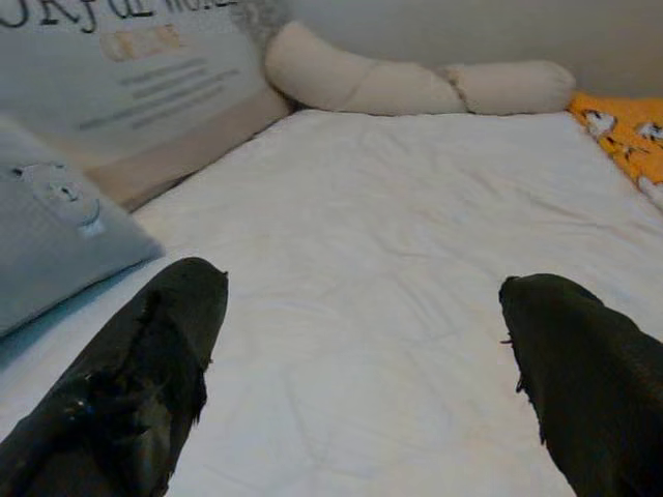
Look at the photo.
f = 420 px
> How far off is the point at (335, 349) from whoever took this picture, in centimeters? Answer in JSON.
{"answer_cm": 36.9}
> How far off is the point at (220, 309) from whoever took this picture, in centimeters? Answer in JSON.
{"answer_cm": 9.9}
> How far off is the point at (374, 187) from whoever took this picture, in centimeters? Answer in JSON.
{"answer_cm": 66.0}
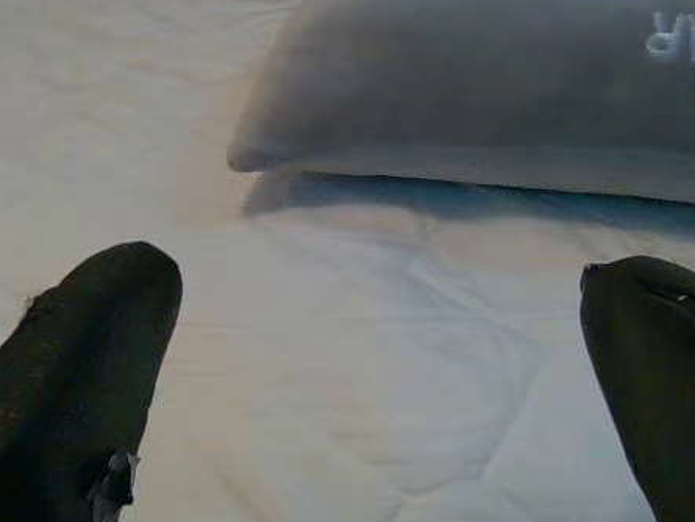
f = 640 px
> How far off is the point at (192, 482) from whoever took this picture, in centimeters? Answer in JSON.
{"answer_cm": 26.9}
> How far off is the point at (381, 475) from whoever took this picture, in centimeters? Answer in JSON.
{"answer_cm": 27.6}
> How far off is the point at (453, 493) from whoever took this picture, in centimeters? Answer in JSON.
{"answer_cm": 27.4}
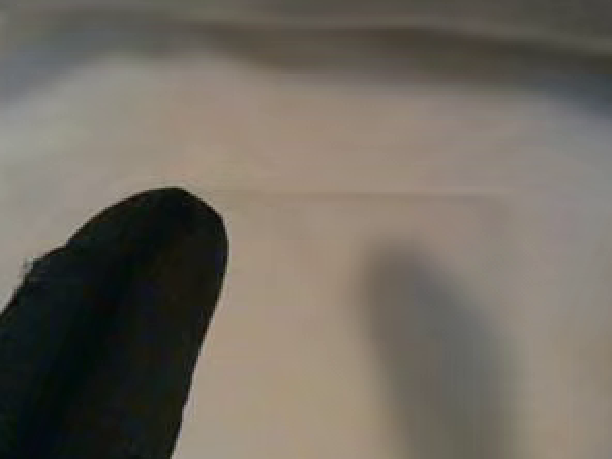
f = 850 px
> How far off is the point at (460, 435) from whoever took this picture, in centimeters? Answer in JSON.
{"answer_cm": 15.6}
> How far off is the point at (497, 338) from whoever took this picture, in centimeters? Answer in JSON.
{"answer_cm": 15.5}
> How far off is the point at (488, 284) from whoever took this picture, in centimeters? Answer in JSON.
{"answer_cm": 15.8}
